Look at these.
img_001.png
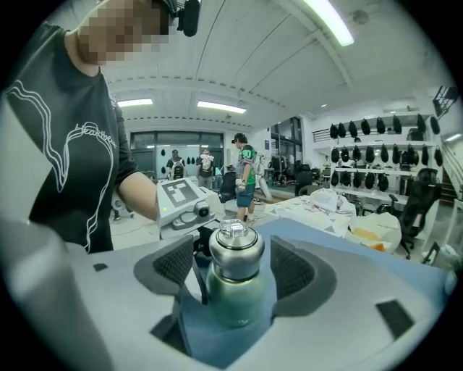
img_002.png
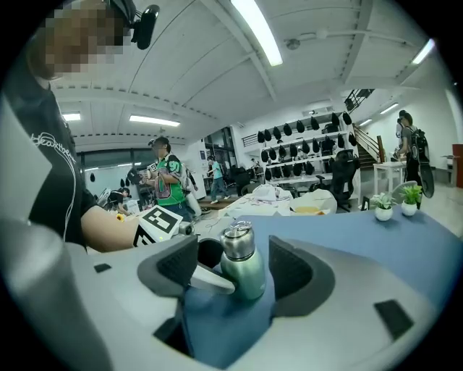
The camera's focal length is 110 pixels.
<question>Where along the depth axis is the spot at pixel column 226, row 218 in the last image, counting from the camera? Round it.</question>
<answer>Maybe 1.1m.</answer>
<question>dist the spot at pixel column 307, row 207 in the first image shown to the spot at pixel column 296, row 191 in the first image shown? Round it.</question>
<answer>Approximately 1.7m.</answer>
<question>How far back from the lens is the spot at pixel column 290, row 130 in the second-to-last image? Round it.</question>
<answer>5.3m from the camera.</answer>
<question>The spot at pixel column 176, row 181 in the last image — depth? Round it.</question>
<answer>1.2m, roughly.</answer>
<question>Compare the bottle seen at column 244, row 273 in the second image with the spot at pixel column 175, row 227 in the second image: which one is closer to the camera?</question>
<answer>The bottle seen at column 244, row 273 in the second image is in front.</answer>
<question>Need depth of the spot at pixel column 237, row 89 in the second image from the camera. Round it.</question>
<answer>2.0m from the camera.</answer>
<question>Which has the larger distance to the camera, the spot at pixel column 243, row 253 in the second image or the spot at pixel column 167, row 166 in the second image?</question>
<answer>It's the spot at pixel column 167, row 166 in the second image.</answer>
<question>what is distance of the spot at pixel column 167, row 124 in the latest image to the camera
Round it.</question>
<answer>That's 2.1m.</answer>
